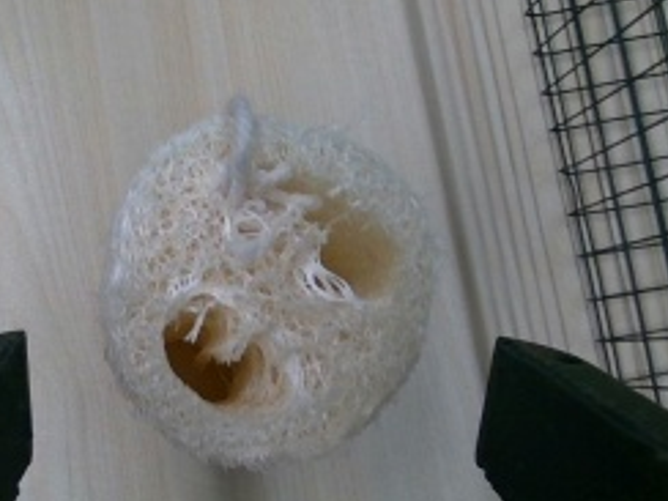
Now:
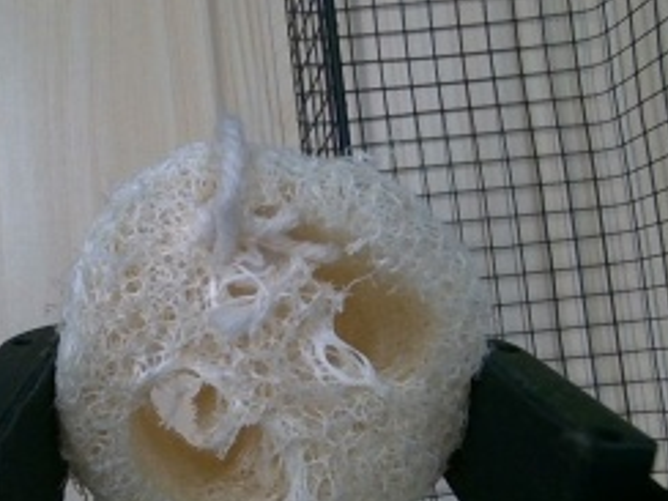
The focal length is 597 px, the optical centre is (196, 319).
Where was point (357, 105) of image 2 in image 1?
out of view
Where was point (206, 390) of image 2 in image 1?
moved
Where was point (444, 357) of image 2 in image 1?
moved
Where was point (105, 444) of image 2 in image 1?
moved
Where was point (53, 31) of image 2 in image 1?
out of view
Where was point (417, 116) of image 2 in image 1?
out of view
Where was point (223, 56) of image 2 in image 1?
out of view
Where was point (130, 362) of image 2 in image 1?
moved
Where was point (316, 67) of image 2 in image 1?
out of view
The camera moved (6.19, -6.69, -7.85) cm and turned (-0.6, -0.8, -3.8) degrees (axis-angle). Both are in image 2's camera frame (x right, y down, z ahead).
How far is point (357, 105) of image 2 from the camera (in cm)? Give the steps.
In image 1: out of view, so can't triangulate
Depth: about 26.9 cm
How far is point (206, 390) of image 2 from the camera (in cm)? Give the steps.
In image 1: it moved, so can't triangulate
Depth: about 7.2 cm
